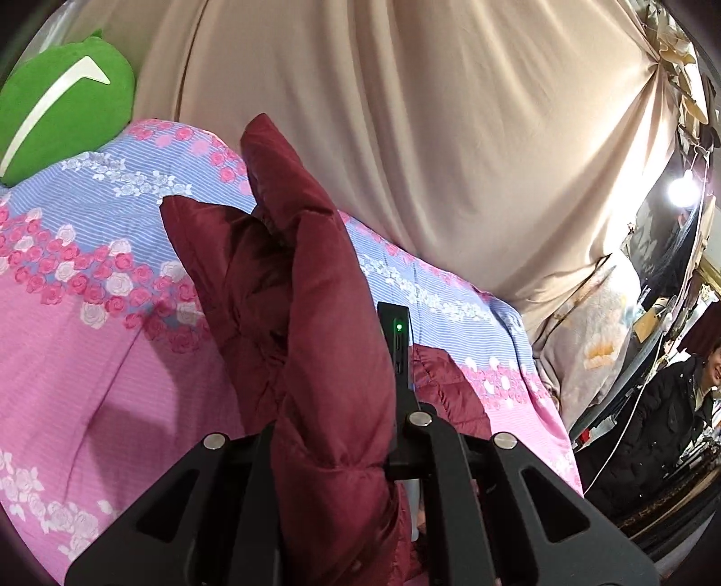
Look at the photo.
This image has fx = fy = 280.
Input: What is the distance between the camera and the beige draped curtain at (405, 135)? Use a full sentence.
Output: The distance between the camera and the beige draped curtain at (405, 135) comes out to 45.1 centimeters.
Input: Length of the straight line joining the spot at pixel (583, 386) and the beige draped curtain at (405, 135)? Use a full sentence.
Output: The straight-line distance between the spot at pixel (583, 386) and the beige draped curtain at (405, 135) is 91.4 centimeters.
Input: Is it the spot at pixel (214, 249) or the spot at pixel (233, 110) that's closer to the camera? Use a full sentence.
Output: Between the spot at pixel (214, 249) and the spot at pixel (233, 110), the one that comes first in depth is the spot at pixel (214, 249).
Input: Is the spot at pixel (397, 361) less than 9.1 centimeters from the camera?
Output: no
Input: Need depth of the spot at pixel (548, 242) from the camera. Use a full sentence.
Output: The spot at pixel (548, 242) sits 69.4 centimeters from the camera.
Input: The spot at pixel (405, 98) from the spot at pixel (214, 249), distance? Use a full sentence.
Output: The straight-line distance between the spot at pixel (405, 98) and the spot at pixel (214, 249) is 45.2 centimeters.
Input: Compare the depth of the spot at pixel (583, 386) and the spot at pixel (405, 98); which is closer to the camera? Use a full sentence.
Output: Of the spot at pixel (583, 386) and the spot at pixel (405, 98), the one in front from the camera's view is the spot at pixel (405, 98).
